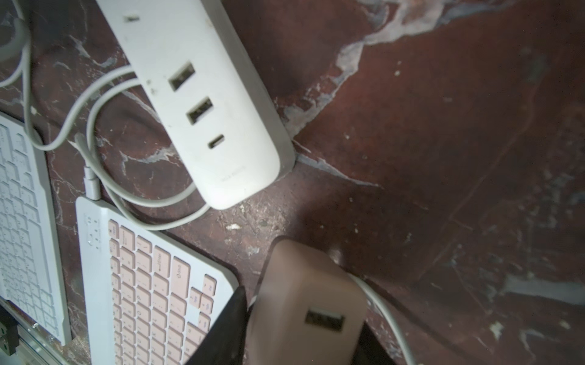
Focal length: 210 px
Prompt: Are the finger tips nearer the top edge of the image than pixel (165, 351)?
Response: yes

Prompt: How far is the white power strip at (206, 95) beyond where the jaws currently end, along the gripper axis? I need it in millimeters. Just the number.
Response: 22

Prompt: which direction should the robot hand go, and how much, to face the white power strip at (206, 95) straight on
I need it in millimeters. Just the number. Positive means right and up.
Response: (-32, 80)

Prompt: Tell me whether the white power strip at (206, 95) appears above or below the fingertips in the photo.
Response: above

